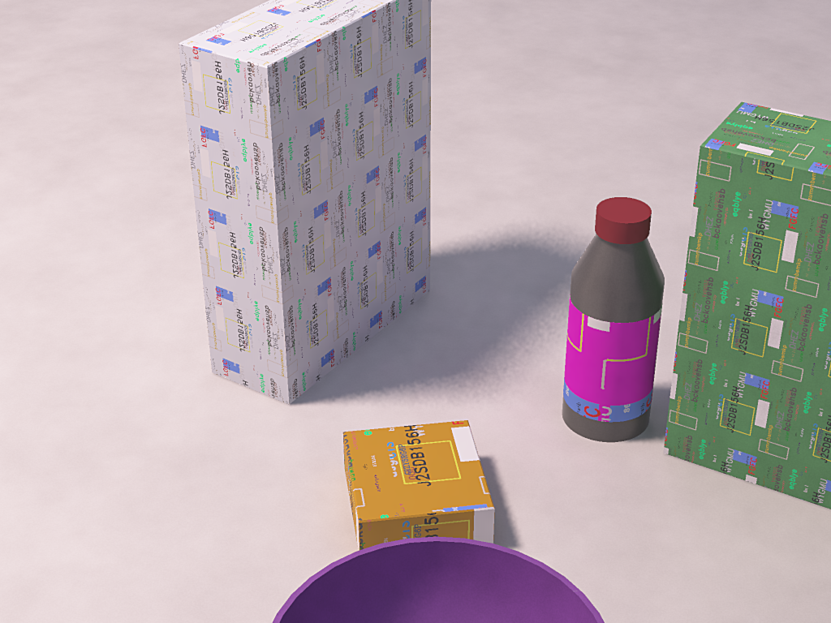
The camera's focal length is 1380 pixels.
**Question:** How far into the scene is the box seen at x=308, y=181, counting from the camera?
[A] 5298 mm
[B] 1482 mm
[C] 784 mm
[D] 2802 mm
**Answer:** C

**Question:** Tell me if pixel x=789, y=277 is nearer to the camera than 500 mm.
[A] No
[B] Yes
**Answer:** A

**Question:** Work out how far pixel x=465, y=53 is from the box seen at x=308, y=181.
[A] 2072 mm
[B] 1074 mm
[C] 557 mm
**Answer:** C

**Question:** Estimate the distance that separates the bottle seen at x=613, y=326 and pixel x=381, y=491.
[A] 280 mm
[B] 158 mm
**Answer:** B

**Question:** What's the distance to pixel x=353, y=157 from the camera position?
[A] 373 mm
[B] 1786 mm
[C] 816 mm
[D] 170 mm
**Answer:** C

**Question:** Depth ordering question: pixel x=85, y=26 in front of pixel x=434, y=487 relative to the camera?
[A] No
[B] Yes
**Answer:** A

**Question:** Quick one: depth of the bottle seen at x=613, y=326?
[A] 418 mm
[B] 764 mm
[C] 1397 mm
**Answer:** B

**Question:** Pixel x=751, y=298 or pixel x=465, y=53, farther from camera?
[A] pixel x=465, y=53
[B] pixel x=751, y=298
**Answer:** A

